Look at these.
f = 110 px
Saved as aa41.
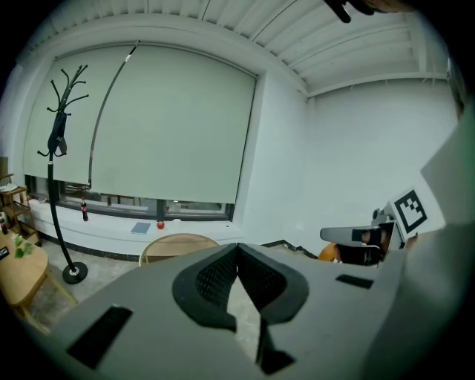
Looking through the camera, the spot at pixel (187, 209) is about 1.44 metres away.
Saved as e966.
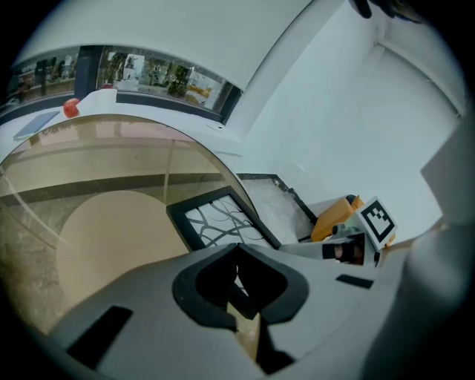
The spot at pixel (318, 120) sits 0.94 metres from the camera.
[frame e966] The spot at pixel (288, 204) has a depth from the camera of 1.33 metres.
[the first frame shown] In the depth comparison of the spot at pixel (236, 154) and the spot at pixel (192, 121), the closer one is the spot at pixel (192, 121).
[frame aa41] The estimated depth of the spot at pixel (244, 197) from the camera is 1.34 metres.
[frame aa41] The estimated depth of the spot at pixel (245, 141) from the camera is 1.37 metres.
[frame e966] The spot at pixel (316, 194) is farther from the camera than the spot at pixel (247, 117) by 0.66 metres.
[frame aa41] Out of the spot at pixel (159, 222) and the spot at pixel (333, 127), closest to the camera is the spot at pixel (159, 222).
